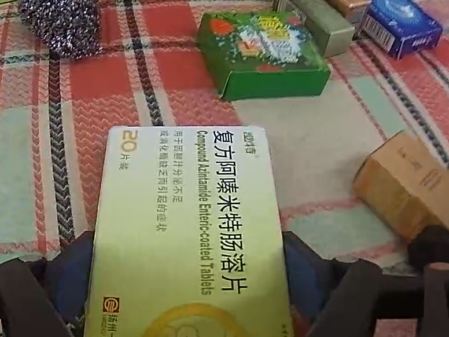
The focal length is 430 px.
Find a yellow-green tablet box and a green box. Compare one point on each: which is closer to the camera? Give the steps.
Yellow-green tablet box: at (189, 235), depth ≈ 14.1 cm
Green box: at (264, 56), depth ≈ 23.1 cm
Comparison: 14.1 < 23.1
Answer: yellow-green tablet box
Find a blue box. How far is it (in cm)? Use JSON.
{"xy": [392, 10], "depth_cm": 28.1}
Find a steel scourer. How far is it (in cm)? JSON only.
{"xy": [59, 13], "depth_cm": 22.5}
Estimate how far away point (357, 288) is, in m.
0.089
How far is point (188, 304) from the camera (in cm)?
12.5
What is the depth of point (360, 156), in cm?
21.4
